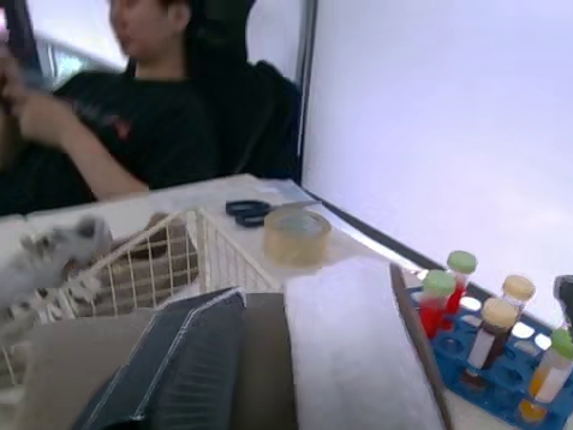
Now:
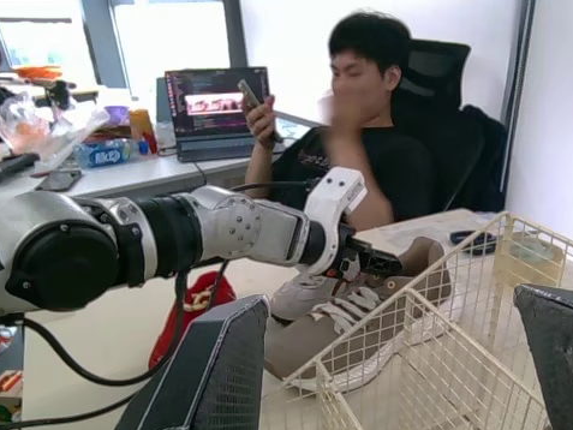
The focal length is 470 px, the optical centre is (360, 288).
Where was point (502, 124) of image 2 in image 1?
[296, 83]
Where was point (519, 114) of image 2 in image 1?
[312, 73]
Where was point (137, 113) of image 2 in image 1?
out of view
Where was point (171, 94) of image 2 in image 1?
out of view
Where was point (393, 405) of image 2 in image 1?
hidden
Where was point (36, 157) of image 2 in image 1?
out of view
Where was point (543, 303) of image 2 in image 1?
on the gripper
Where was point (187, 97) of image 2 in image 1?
out of view
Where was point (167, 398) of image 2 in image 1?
on the gripper
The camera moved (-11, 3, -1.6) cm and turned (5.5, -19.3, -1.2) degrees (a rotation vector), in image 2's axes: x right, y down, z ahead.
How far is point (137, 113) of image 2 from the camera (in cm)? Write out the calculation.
Match in image 1: out of view, so can't triangulate
Depth by eye ≈ 132.5 cm
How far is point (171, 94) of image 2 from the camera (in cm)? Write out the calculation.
Match in image 1: out of view, so can't triangulate
Depth by eye ≈ 146.1 cm
